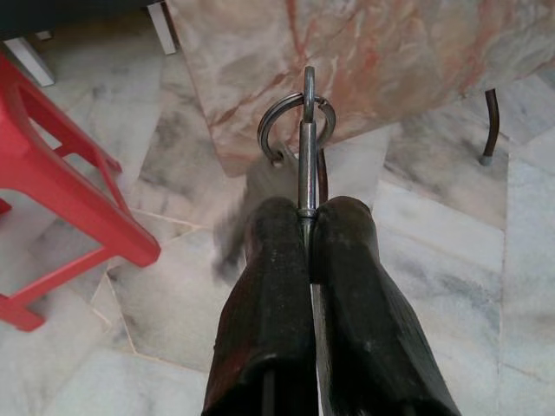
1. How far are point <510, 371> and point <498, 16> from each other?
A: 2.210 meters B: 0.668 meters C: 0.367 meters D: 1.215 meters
B
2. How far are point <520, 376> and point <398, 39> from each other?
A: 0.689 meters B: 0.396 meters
A
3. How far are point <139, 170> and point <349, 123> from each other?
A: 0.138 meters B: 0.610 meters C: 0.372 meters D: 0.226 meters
B
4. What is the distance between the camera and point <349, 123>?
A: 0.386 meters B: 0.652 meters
B
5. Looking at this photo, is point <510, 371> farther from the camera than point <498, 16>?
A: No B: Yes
B
